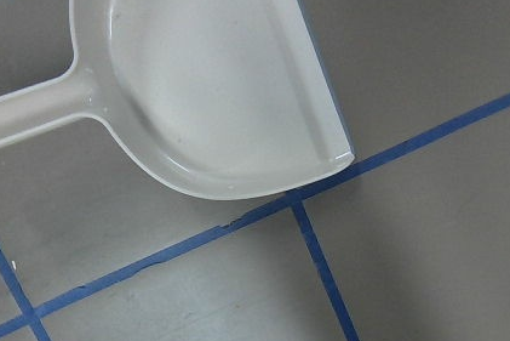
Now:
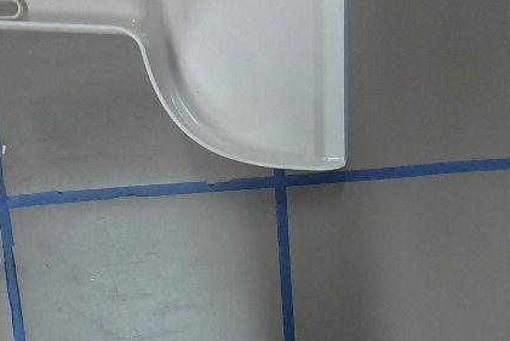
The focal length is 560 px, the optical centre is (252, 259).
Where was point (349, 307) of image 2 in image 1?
[408, 300]
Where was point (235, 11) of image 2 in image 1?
[187, 45]
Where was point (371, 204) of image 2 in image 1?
[394, 187]
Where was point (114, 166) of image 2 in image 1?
[124, 242]
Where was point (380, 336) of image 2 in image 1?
[451, 318]
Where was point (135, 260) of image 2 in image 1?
[177, 326]
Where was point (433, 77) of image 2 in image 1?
[414, 32]
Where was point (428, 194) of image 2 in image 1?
[451, 156]
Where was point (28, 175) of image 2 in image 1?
[45, 280]
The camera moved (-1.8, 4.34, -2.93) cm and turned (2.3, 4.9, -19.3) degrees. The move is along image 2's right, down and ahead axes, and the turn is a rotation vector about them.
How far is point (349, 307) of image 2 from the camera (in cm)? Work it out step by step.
Same point in image 1: (408, 300)
Lens distortion: small
Corrected for the turn = (408, 300) rotated by (-2.3, -4.9, 19.3) degrees = (333, 362)
Parallax in y = 362 - 307 = 55 px
Pixels from centre = 362 - 259 = 103 px
Depth = (focal length · move down - pixels from centre · move ahead) / parallax = (560 · 4.34 - 103 · (-2.93)) / 55 = (2430.4 - (-301.79)) / 55 = 2732.19 / 55 = 49.7 cm
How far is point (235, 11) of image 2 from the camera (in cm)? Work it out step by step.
Same point in image 1: (187, 45)
Lens distortion: small
Corrected for the turn = (187, 45) rotated by (-2.3, -4.9, 19.3) degrees = (211, 51)
Parallax in y = 51 - 11 = 40 px
Pixels from centre = 51 - 259 = -208 px
Depth = (focal length · move down - pixels from centre · move ahead) / parallax = (560 · 4.34 - (-208) · (-2.93)) / 40 = (2430.4 - 609.44) / 40 = 1820.96 / 40 = 45.5 cm
